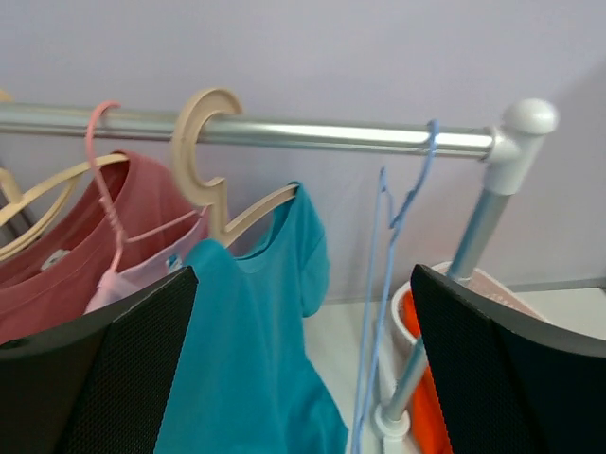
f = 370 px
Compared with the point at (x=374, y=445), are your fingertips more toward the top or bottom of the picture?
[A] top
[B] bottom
A
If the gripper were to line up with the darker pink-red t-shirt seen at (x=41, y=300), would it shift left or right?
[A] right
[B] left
B
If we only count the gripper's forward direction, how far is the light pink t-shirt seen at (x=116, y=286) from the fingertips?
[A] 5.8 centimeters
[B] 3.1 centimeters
A
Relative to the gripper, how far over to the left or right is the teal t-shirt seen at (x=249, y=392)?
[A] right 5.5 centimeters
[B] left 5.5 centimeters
B
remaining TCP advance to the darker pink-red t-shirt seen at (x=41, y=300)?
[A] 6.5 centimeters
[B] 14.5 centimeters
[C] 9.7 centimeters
A
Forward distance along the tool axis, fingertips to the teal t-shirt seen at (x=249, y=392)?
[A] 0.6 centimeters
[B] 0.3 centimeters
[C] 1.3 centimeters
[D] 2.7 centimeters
D
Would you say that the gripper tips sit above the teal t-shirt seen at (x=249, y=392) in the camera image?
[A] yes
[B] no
A
